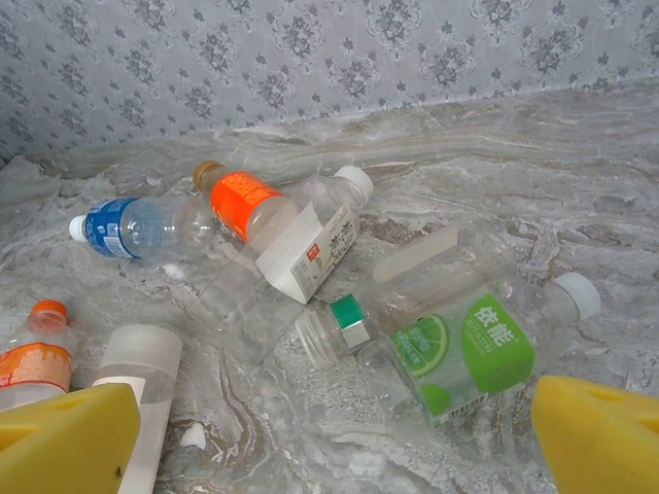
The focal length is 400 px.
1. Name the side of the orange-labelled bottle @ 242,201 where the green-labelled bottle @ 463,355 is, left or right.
right
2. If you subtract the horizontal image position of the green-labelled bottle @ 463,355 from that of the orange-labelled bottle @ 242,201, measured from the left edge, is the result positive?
no
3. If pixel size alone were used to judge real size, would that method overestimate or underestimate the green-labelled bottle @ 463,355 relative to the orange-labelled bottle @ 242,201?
overestimate
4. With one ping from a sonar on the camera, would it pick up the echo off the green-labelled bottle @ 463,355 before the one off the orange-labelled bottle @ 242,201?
yes
